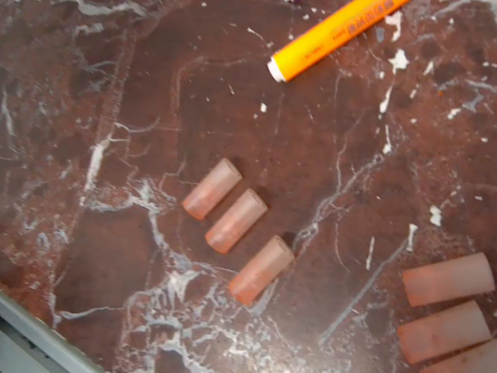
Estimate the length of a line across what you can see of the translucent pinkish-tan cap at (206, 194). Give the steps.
Physical span ≈ 3.8 cm
Opposite edges: (189, 213), (234, 166)
Apparent span = √((234 − 189)² + (213 − 166)²) = 65 px
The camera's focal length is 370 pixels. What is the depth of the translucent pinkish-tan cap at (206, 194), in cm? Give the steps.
Distance from the camera = focal length × physical span / apparent span = 370 × 3.8 / 65 = 21.6 cm
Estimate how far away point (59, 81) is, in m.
0.311
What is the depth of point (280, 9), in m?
0.237
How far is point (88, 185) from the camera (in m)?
0.273
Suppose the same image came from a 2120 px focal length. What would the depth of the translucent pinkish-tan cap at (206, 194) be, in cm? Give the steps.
Distance from the camera = focal length × physical span / apparent span = 2120 × 3.8 / 65 = 123.9 cm
